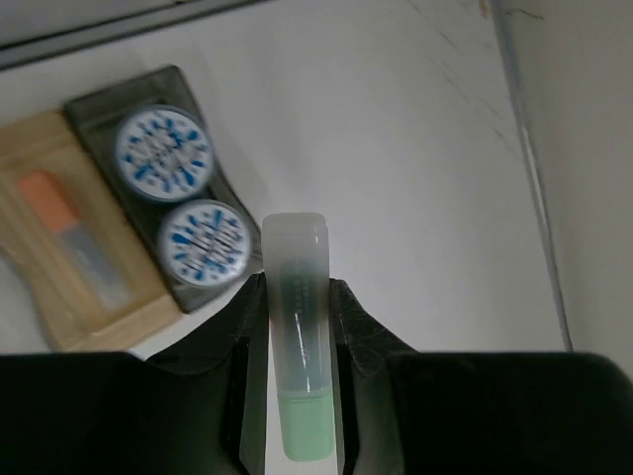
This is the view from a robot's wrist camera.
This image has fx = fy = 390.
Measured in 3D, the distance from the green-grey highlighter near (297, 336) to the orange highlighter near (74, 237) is 0.228 meters.
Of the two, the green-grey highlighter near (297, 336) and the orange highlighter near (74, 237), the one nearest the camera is the green-grey highlighter.
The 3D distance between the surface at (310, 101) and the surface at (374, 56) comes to 0.086 meters.
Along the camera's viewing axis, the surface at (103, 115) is 0.246 meters out.
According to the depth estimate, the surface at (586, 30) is 0.390 meters from the camera.
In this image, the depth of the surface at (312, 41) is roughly 0.364 meters.
